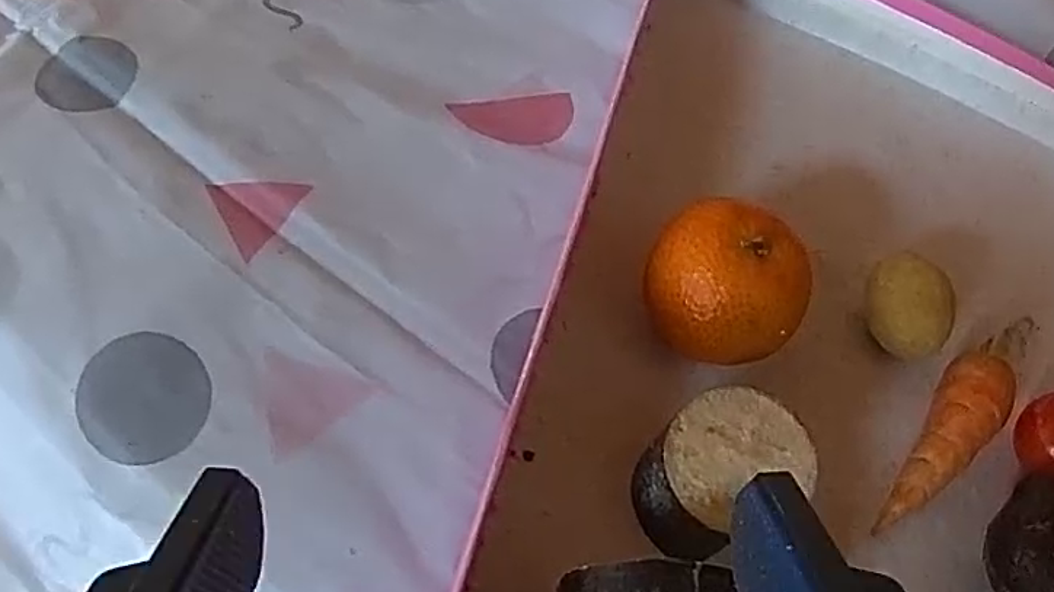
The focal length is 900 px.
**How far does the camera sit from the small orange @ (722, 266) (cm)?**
19.0

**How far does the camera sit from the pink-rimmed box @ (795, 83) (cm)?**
28.5

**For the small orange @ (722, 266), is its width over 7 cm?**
No.

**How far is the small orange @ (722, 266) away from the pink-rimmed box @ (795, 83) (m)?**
0.124

